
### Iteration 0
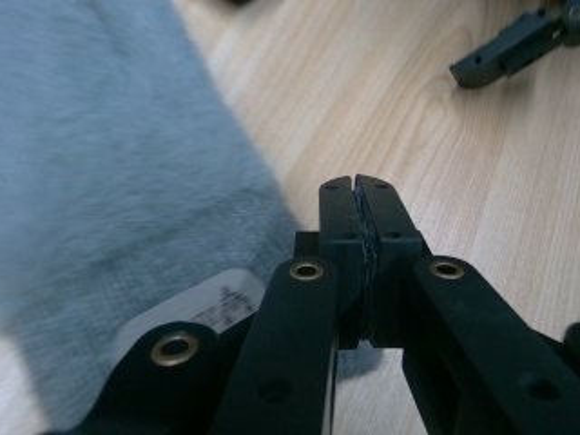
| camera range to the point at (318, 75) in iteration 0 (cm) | 17.6 |
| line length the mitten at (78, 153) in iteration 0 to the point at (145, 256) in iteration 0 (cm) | 4.7 |

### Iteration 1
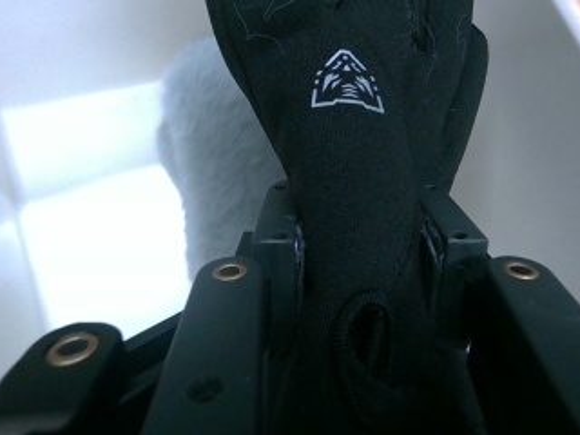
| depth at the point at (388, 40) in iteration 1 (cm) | 10.7 |
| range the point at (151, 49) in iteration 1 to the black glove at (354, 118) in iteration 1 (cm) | 19.5 |
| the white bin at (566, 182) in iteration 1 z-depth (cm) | 26.1 |
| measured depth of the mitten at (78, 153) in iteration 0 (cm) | 14.8 |
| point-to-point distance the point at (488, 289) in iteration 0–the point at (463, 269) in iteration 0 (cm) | 0.7 |
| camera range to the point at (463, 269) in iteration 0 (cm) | 7.3 |
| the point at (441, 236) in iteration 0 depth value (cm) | 15.1 |
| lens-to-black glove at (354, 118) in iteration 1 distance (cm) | 9.4 |
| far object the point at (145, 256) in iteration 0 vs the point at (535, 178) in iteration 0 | point at (535, 178) in iteration 0 |
